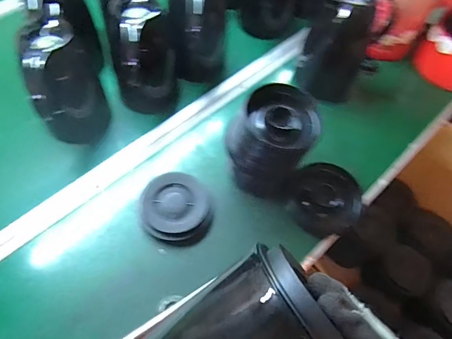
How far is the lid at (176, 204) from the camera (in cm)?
58.1
